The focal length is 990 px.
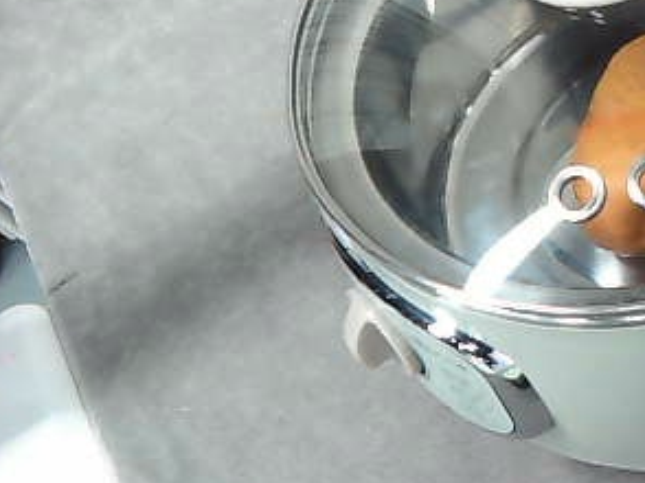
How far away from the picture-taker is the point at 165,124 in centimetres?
60.0

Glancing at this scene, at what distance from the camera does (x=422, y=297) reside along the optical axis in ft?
0.981

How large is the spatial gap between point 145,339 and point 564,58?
0.249 m

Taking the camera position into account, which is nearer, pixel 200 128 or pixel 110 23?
pixel 200 128

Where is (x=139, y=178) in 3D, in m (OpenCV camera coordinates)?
(-0.100, -0.034, 0.585)

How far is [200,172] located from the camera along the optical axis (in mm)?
567

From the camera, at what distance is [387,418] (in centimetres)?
43.1

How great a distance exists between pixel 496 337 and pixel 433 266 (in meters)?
0.029

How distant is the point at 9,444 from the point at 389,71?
0.277 metres

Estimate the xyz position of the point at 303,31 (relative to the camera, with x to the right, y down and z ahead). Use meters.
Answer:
(-0.006, -0.076, 0.372)

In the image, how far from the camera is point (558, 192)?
0.342 metres

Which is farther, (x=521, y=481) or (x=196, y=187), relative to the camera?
(x=196, y=187)

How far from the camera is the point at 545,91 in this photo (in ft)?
1.407

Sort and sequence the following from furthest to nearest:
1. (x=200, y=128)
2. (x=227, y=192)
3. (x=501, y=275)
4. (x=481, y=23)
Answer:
(x=200, y=128) → (x=227, y=192) → (x=481, y=23) → (x=501, y=275)

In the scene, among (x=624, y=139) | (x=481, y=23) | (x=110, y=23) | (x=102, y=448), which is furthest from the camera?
(x=110, y=23)

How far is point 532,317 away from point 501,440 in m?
0.142

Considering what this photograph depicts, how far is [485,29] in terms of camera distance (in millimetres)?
423

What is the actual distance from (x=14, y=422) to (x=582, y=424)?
32.0 centimetres

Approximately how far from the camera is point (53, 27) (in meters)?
0.702

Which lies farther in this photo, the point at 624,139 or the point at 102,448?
the point at 102,448

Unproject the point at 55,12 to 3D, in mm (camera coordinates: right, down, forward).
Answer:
(-172, -151, 709)

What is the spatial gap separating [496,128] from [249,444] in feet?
0.591

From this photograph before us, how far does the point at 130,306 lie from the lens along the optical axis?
0.535m
